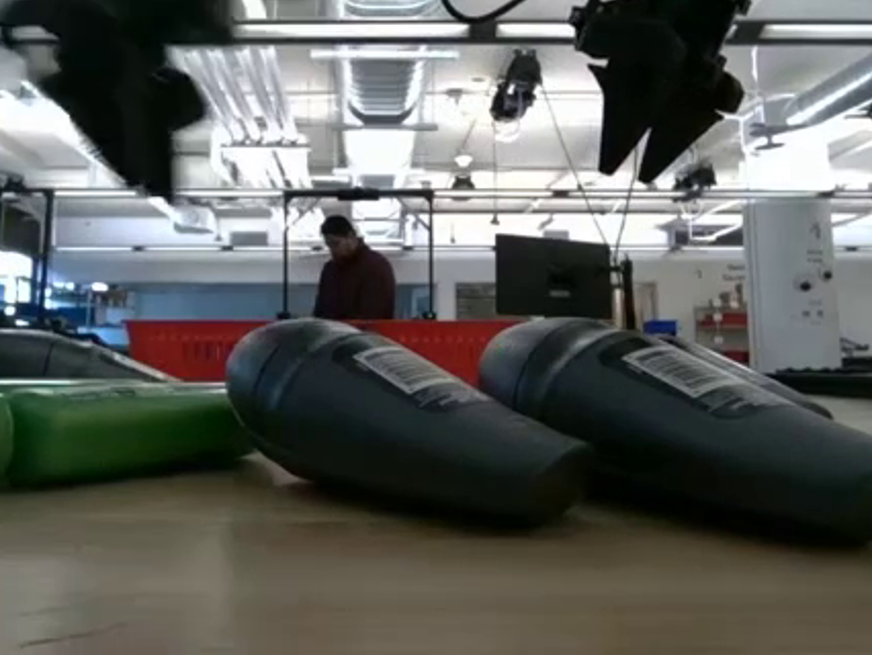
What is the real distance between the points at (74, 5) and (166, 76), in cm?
11.4
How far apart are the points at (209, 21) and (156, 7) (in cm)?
3.3
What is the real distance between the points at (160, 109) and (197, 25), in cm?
6.2
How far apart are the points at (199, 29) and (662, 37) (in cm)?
29.3
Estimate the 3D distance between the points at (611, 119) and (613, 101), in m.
0.013
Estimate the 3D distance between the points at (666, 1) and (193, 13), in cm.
33.2
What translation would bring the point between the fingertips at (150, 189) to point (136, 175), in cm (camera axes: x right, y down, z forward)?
0.1, -0.4, -2.8
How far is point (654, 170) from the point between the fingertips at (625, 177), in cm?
3.9
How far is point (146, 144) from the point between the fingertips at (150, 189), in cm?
4.9
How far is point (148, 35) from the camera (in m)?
0.417
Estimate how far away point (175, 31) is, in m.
0.427
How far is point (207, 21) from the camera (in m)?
0.413
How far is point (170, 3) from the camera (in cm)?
39.4
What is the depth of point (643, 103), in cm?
46.4
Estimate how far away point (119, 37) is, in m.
0.358
